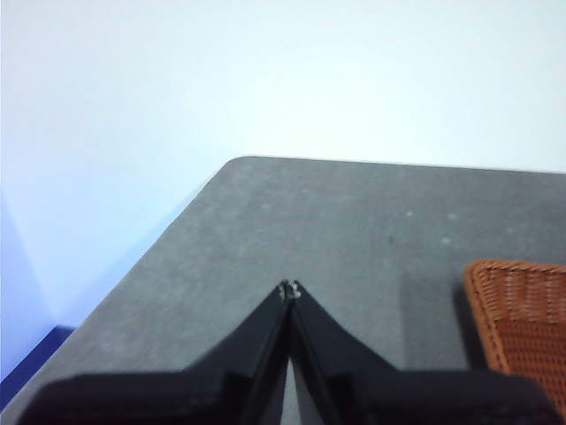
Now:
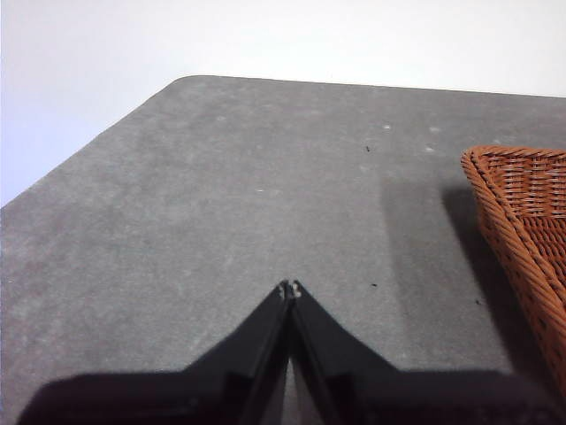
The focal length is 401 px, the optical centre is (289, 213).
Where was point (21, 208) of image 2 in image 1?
[115, 304]
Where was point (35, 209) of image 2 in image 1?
[125, 305]
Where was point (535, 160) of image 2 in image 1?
[529, 274]
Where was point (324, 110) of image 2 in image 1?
[354, 194]
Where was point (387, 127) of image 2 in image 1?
[409, 213]
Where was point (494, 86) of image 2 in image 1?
[513, 164]
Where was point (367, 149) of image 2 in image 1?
[390, 239]
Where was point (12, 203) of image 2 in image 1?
[107, 299]
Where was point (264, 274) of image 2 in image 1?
hidden
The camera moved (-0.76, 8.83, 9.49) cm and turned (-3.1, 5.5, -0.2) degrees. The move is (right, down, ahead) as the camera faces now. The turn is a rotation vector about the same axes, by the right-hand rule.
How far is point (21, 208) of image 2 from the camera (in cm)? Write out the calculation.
Match in image 1: (115, 304)
Lens distortion: small
Without the rotation = (115, 304) rotated by (3.1, -5.5, 0.2) degrees = (69, 285)
Parallax in y = 285 - 208 = 77 px
Pixels from centre = 285 - 213 = 72 px
Depth = (focal length × move down - pixels from centre × move ahead) / parallax = (401 × 8.83 - 72 × 9.49) / 77 = (3540.83 - 683.28) / 77 = 2857.55 / 77 = 37.1 cm
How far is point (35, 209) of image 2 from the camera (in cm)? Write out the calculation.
Match in image 1: (125, 305)
Lens distortion: small
Without the rotation = (125, 305) rotated by (3.1, -5.5, 0.2) degrees = (80, 285)
Parallax in y = 285 - 209 = 76 px
Pixels from centre = 285 - 213 = 72 px
Depth = (focal length × move down - pixels from centre × move ahead) / parallax = (401 × 8.83 - 72 × 9.49) / 76 = (3540.83 - 683.28) / 76 = 2857.55 / 76 = 37.6 cm
